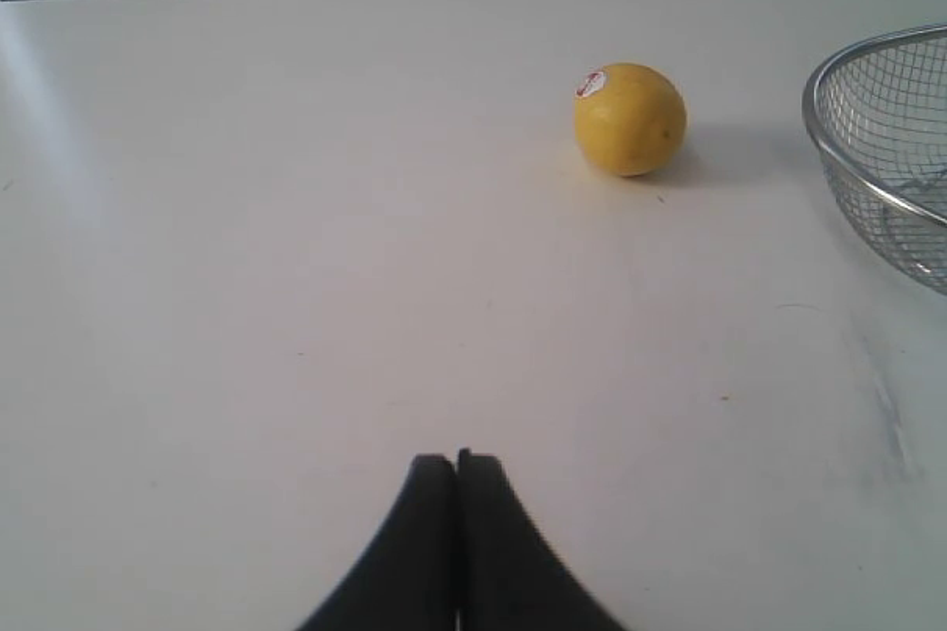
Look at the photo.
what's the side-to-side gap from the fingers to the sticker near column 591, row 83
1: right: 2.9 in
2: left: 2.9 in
1: right: 2.9 in

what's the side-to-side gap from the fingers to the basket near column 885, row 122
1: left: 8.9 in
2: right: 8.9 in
2: right: 8.9 in

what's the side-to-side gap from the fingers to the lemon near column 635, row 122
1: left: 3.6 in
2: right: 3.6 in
2: right: 3.6 in

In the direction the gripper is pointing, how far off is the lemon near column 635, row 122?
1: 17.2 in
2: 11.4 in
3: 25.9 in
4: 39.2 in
2: 11.4 in

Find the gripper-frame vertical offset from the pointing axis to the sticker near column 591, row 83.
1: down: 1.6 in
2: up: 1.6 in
2: up: 1.6 in

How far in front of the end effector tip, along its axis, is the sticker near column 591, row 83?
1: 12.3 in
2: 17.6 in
1: 12.3 in

